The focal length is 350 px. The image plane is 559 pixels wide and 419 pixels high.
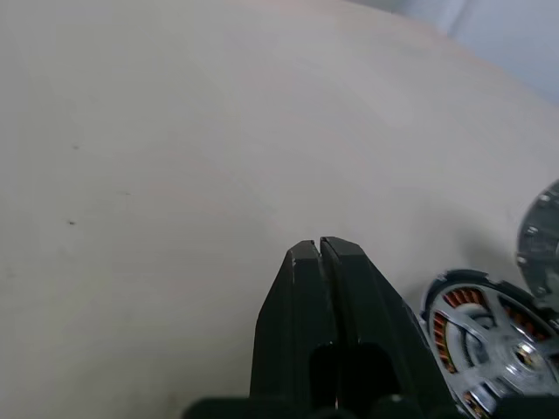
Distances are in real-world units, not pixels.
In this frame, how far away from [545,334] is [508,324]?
0.019 metres

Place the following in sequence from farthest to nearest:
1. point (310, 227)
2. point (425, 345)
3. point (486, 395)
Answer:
point (310, 227) > point (486, 395) > point (425, 345)

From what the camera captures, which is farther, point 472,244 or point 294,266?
point 472,244

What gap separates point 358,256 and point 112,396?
8.2cm

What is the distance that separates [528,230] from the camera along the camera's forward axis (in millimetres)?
162

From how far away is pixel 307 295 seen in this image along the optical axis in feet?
0.227

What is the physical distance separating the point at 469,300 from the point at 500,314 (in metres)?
0.014

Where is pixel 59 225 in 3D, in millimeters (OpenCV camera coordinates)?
(-83, 5, 130)

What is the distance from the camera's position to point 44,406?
0.310 feet

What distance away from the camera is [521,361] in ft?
0.473

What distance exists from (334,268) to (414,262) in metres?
0.123

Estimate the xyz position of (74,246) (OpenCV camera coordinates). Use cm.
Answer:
(-7.5, 1.3, 12.6)

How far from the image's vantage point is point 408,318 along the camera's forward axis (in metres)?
0.067

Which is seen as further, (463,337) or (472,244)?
(472,244)

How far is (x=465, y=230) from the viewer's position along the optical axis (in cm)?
22.1

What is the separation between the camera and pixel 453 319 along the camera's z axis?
147mm

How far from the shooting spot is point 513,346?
14.7 cm

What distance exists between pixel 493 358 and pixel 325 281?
0.113m

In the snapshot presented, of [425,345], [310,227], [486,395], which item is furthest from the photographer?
[310,227]

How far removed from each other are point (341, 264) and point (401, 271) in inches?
4.48

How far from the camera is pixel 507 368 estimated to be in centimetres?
14.0

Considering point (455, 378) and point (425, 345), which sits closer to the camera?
point (425, 345)

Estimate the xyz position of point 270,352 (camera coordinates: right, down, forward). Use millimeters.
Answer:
(-2, 25, 61)
